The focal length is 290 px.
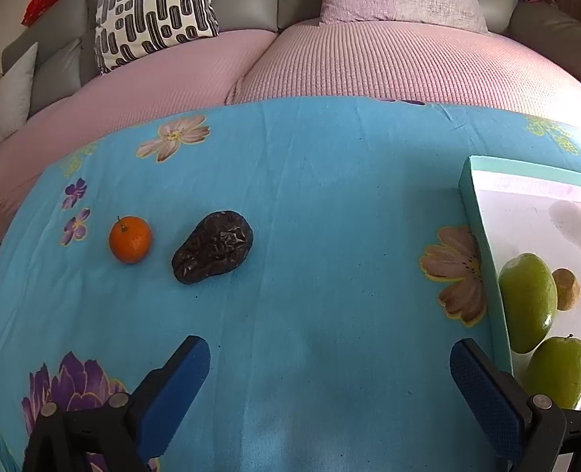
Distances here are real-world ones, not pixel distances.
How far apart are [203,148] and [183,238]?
0.10 m

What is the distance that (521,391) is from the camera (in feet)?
0.18

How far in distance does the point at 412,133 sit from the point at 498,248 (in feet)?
0.43

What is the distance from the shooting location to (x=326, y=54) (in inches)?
15.06

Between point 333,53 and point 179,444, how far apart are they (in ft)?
1.60

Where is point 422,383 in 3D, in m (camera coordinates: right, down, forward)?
(0.064, 0.074, 0.120)

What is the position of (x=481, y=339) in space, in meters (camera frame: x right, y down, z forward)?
(0.103, 0.056, 0.126)

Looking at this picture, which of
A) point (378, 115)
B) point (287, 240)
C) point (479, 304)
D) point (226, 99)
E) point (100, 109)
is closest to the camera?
point (479, 304)

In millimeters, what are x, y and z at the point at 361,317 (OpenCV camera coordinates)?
(37, 44, 148)

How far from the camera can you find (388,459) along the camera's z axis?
0.328ft

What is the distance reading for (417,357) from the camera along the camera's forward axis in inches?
5.08

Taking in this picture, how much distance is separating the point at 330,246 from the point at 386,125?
140 mm

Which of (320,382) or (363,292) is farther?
(363,292)

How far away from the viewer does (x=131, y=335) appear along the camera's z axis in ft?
0.53

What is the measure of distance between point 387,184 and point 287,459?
0.19 m

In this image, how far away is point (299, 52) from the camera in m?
0.40

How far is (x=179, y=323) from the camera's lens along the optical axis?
16.2cm

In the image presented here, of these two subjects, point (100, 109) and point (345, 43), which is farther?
point (100, 109)

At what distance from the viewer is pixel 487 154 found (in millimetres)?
208

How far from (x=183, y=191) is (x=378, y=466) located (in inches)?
9.14

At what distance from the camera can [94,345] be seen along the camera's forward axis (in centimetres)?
15.8

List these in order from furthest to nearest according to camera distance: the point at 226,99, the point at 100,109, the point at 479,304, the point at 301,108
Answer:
the point at 100,109, the point at 226,99, the point at 301,108, the point at 479,304

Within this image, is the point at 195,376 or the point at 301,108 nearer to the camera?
the point at 195,376
